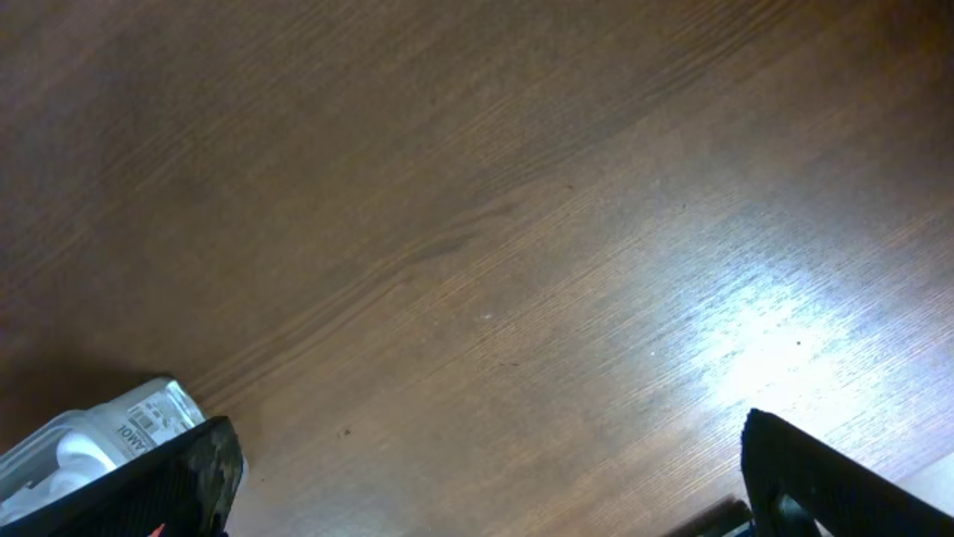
In image terms, is the white label at [154, 412] left of the end effector?
Options: Yes | No

Yes

how much distance between gripper fingers and the white bottle
Options: 32.6 centimetres | 83.3 centimetres | 20.4 centimetres | 52.1 centimetres

32.6 centimetres

Ignoring left-right and up-down, how far ahead of the fingers along the gripper's pointing direction is the white label at [154, 412]?
Options: 194.3 centimetres | 91.6 centimetres | 20.4 centimetres | 43.2 centimetres

20.4 centimetres

